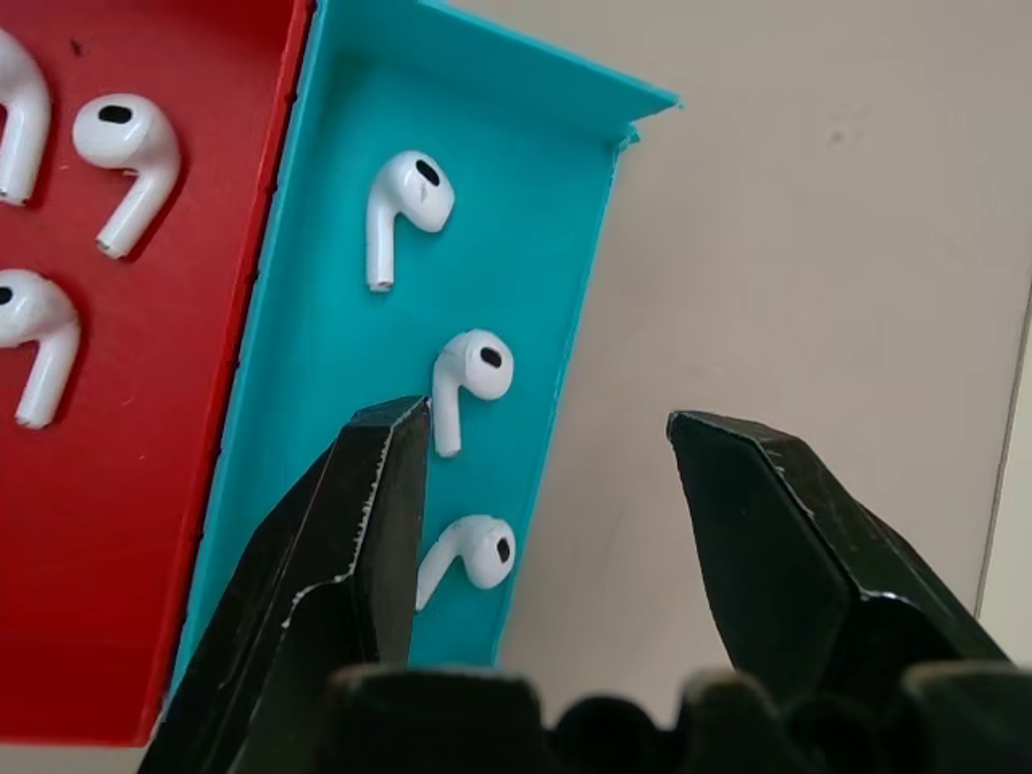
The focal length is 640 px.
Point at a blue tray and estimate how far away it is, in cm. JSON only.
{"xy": [524, 121], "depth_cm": 15.5}
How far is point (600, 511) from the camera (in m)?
0.171
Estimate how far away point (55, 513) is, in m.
0.137
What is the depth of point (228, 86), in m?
0.135
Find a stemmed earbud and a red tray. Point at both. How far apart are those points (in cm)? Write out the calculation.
Stemmed earbud: pixel (37, 313), depth ≈ 12.3 cm
Red tray: pixel (105, 491), depth ≈ 13.9 cm
Gap in the image plane ≈ 3.7 cm
Depth gap = 13.9 - 12.3 = 1.6 cm
Straight-line distance = √(gap in the image plane² + depth gap²) = √(3.7² + 1.6²) = 4.0 cm
